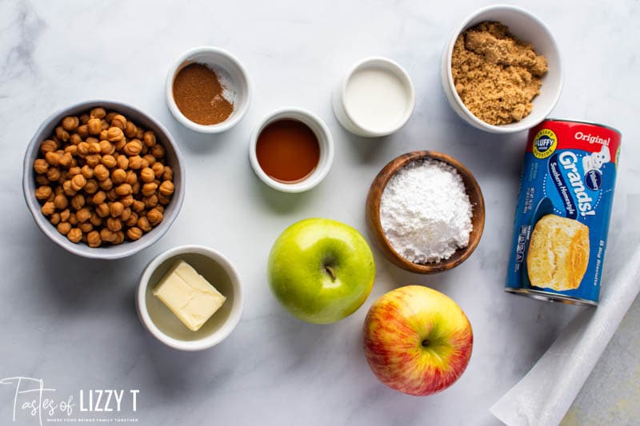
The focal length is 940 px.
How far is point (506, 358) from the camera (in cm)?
77.2
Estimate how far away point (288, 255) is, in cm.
68.1
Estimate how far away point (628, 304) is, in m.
0.73
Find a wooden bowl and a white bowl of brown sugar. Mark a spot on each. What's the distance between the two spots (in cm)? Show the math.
Wooden bowl: at (378, 226), depth ≈ 71.3 cm
White bowl of brown sugar: at (502, 70), depth ≈ 73.6 cm
Offset across the image ≈ 15.7 cm
Depth offset = 73.6 − 71.3 = 2.3 cm
Straight-line distance = √(offset across the image² + depth offset²) = √(15.7² + 2.3²) = 15.9 cm
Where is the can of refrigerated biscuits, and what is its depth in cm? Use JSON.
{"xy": [564, 212], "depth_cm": 71.1}
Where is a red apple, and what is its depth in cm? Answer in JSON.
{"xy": [417, 340], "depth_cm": 68.6}
